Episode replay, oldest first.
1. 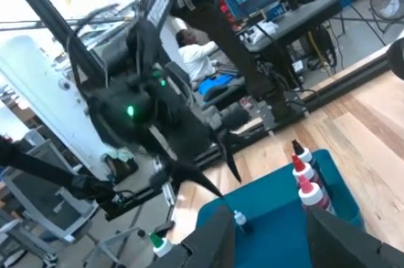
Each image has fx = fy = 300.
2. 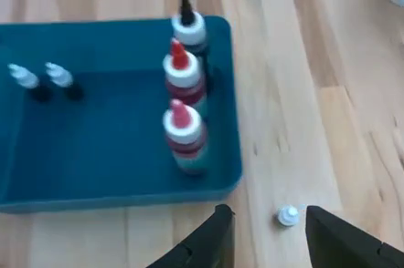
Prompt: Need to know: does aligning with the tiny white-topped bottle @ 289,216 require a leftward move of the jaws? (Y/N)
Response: N

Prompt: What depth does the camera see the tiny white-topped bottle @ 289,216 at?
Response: 261 millimeters

